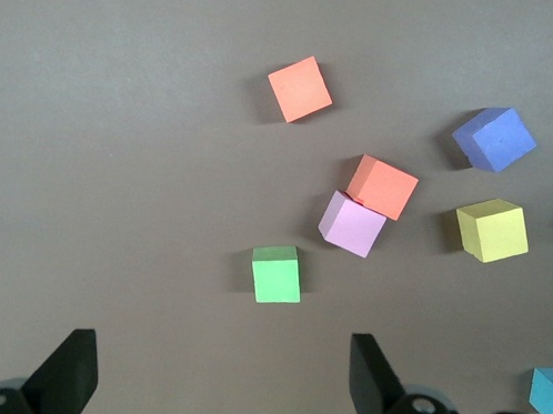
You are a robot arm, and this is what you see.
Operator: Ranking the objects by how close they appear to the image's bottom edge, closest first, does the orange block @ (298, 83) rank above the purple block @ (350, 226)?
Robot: No.
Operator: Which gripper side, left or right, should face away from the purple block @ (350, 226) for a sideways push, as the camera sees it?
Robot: Left.
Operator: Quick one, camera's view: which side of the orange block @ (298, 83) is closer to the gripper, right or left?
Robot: Left.
